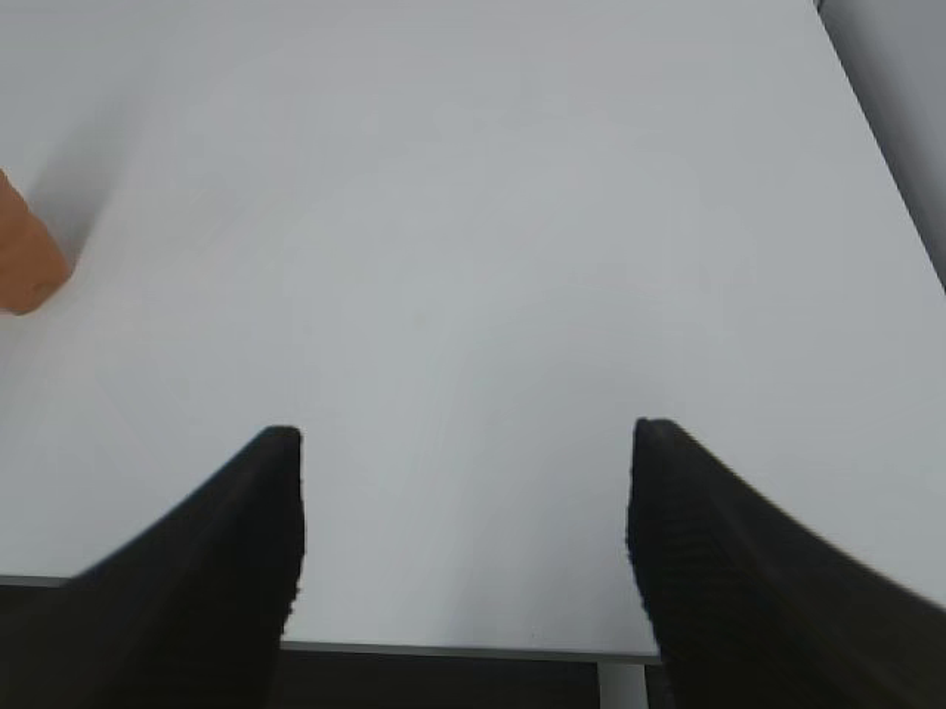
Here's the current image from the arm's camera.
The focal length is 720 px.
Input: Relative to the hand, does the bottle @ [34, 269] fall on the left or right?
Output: left
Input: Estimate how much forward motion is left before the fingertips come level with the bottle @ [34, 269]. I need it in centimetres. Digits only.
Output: 32.3
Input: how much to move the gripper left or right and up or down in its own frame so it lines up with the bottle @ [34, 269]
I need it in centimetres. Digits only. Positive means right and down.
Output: -25.5, 7.7
